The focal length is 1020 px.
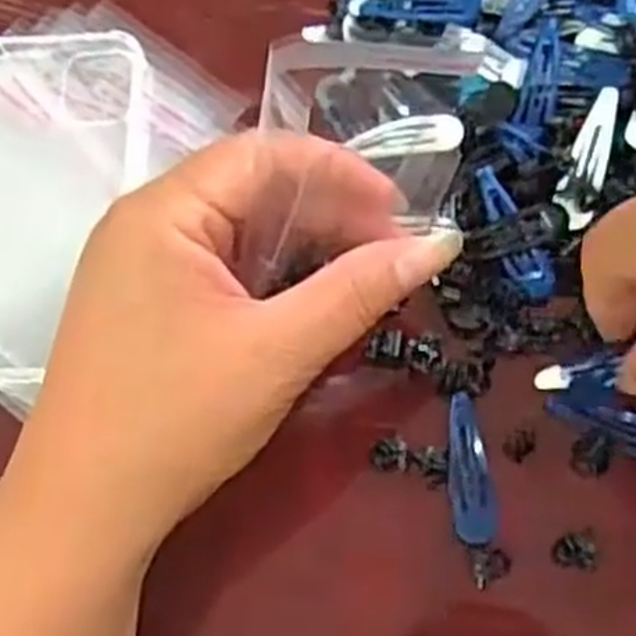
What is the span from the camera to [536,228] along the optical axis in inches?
13.20

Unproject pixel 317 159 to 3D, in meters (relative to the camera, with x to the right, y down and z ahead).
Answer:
(0.000, -0.044, 0.282)

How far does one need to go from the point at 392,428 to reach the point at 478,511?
0.068 m

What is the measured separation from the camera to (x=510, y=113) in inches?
13.51

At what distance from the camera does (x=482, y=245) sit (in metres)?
0.340

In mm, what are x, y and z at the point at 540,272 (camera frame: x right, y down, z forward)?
(74, -15, 335)

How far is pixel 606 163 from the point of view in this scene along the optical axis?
1.094 ft

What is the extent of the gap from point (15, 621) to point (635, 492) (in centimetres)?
18.5

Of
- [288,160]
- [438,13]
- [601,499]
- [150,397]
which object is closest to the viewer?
[150,397]

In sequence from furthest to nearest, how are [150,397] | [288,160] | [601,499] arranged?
[601,499], [288,160], [150,397]

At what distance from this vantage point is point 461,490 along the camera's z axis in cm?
32.2

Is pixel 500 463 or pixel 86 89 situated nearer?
pixel 500 463

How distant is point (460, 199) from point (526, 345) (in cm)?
5.5

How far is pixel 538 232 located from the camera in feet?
1.099

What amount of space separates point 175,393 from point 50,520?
44 millimetres

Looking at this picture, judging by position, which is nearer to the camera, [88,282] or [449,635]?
[88,282]

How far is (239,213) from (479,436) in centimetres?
11.5

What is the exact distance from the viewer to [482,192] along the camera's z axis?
34.1cm

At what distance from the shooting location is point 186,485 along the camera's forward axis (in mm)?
260

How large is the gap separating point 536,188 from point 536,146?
15 mm

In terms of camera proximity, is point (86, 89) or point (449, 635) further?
point (86, 89)

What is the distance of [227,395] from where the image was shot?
0.841 feet

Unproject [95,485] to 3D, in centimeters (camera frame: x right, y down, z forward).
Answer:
(-5.5, 4.1, 25.4)
